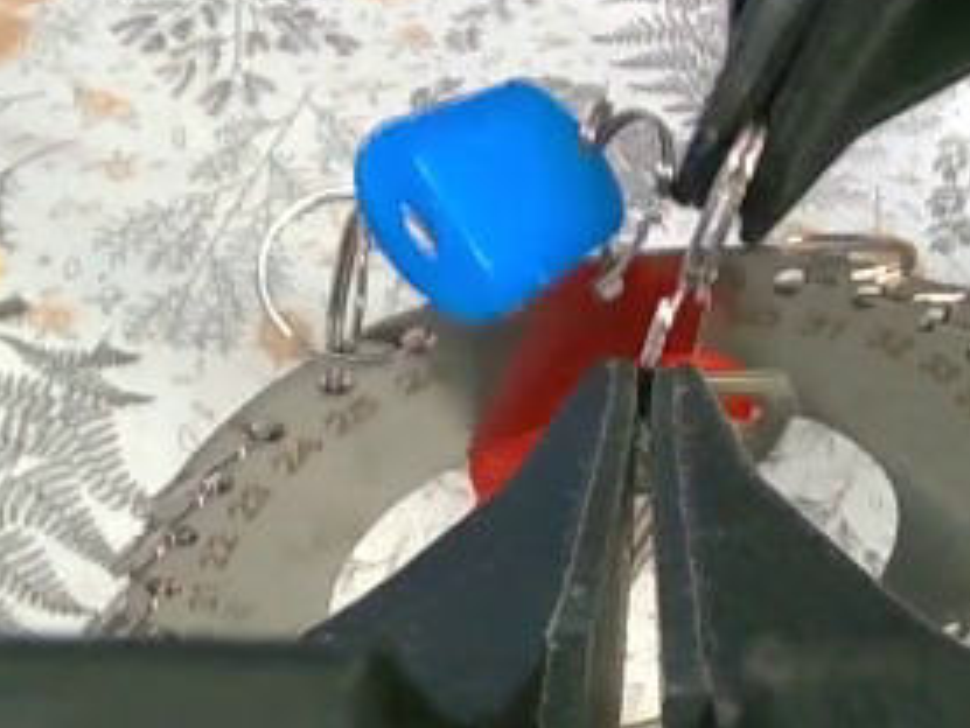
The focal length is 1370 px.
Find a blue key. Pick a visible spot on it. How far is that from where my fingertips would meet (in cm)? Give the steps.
Where the fingertips would meet: at (634, 388), depth ≈ 14.9 cm
Blue key: at (488, 197), depth ≈ 13.9 cm
Forward = object depth − fingertip depth = 13.9 − 14.9 = -1.0 cm
Right of the fingertips ≈ -1.5 cm
Down from the fingertips ≈ -2.1 cm
Straight-line distance = √(forward² + right² + down²) = √((-1.0)² + (-1.5)² + (-2.1)²) = 2.8 cm
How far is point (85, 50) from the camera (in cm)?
58.2
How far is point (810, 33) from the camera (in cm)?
15.2
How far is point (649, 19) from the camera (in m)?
0.682
